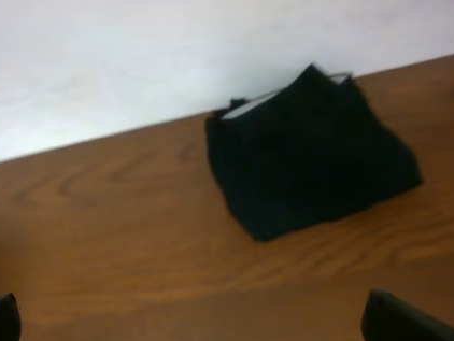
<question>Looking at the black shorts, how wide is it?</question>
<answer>about 26.7 centimeters</answer>
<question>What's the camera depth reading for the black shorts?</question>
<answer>about 55.3 centimeters</answer>
